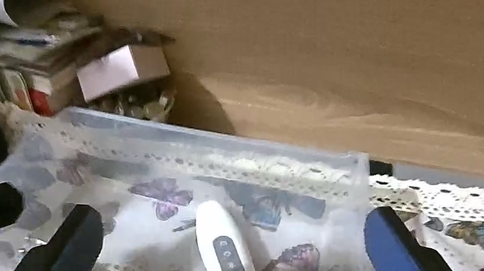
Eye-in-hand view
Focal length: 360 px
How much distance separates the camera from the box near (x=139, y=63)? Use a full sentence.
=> The box near (x=139, y=63) is at a depth of 13.5 inches.
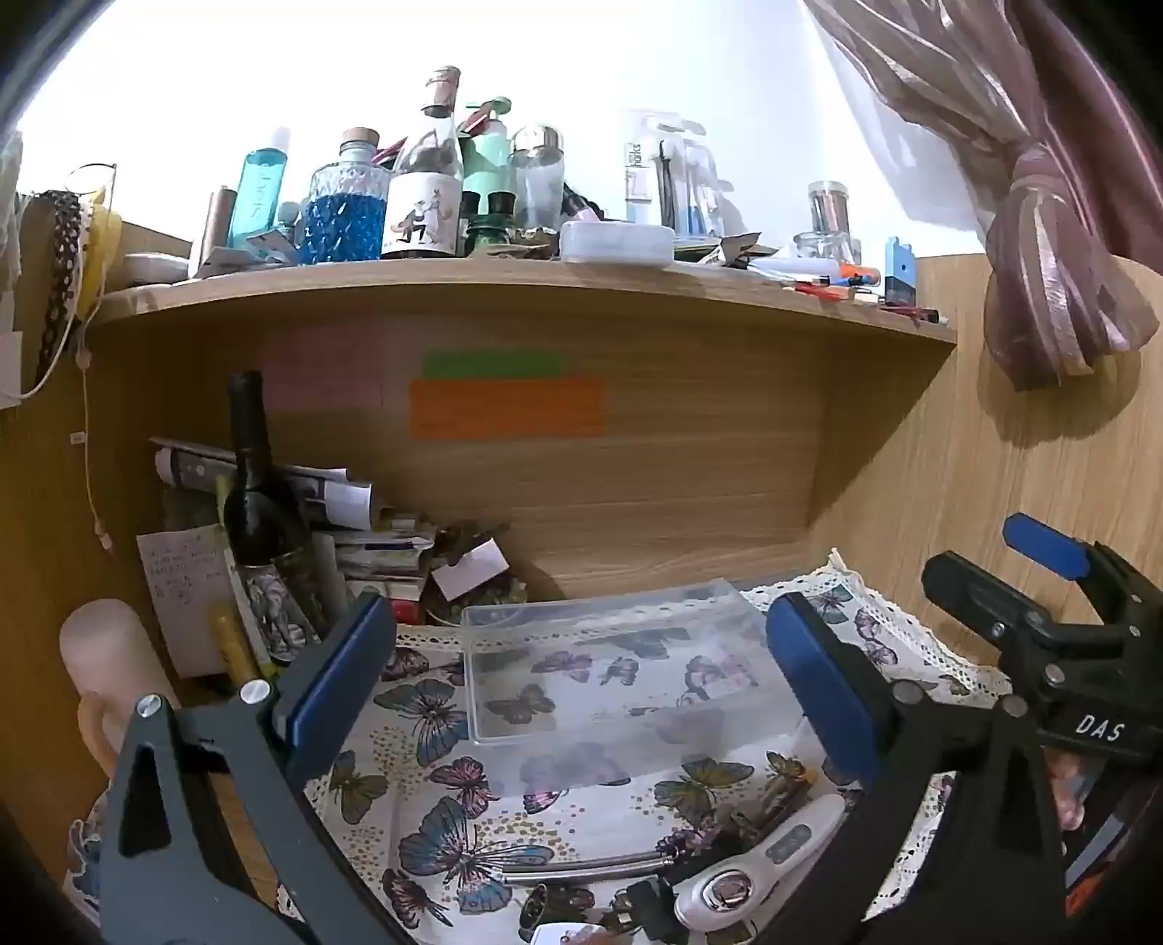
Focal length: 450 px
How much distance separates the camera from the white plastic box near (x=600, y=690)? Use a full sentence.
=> The white plastic box near (x=600, y=690) is at a depth of 14.7 inches.
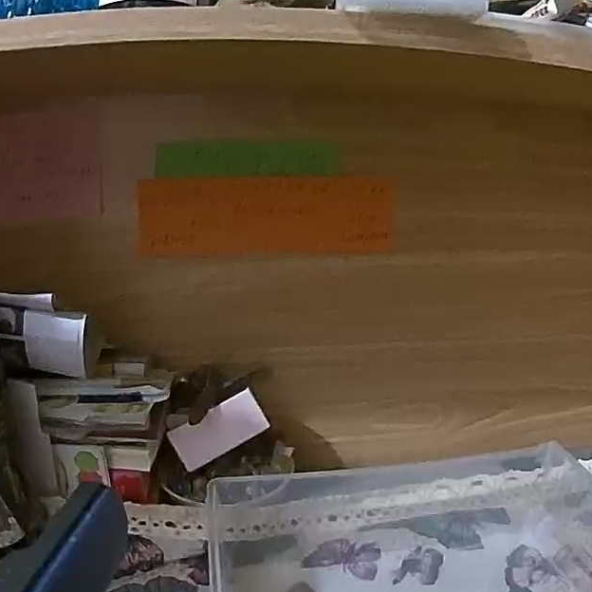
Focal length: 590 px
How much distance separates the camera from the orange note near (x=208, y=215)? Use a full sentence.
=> The orange note near (x=208, y=215) is at a depth of 17.4 inches.
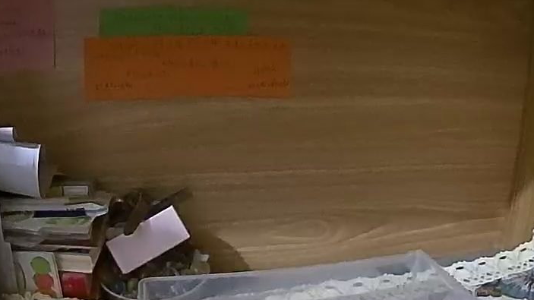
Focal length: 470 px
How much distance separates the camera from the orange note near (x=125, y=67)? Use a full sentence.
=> The orange note near (x=125, y=67) is at a depth of 17.0 inches.
